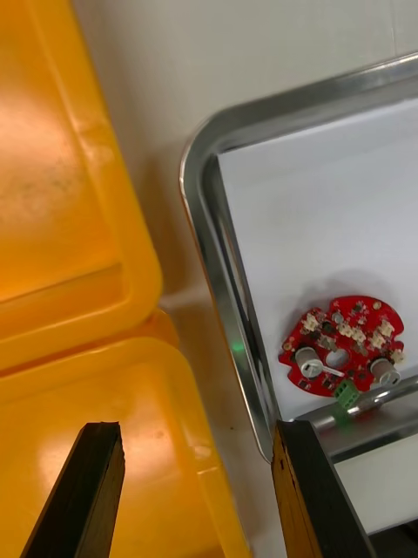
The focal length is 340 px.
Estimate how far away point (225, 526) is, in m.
0.212
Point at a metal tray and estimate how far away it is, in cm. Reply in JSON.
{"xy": [202, 183], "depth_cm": 19.8}
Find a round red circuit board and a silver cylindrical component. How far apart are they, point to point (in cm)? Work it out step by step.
Round red circuit board: pixel (366, 330), depth: about 24.9 cm
Silver cylindrical component: pixel (385, 372), depth: about 25.3 cm
Offset in the image plane: about 3.6 cm
Depth offset = 25.3 - 24.9 = 0.4 cm
Straight-line distance = sqrt(offset in the image plane^2 + depth offset^2) = sqrt(3.6^2 + 0.4^2) = 3.6 cm
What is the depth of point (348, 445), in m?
0.253
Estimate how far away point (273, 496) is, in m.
0.295
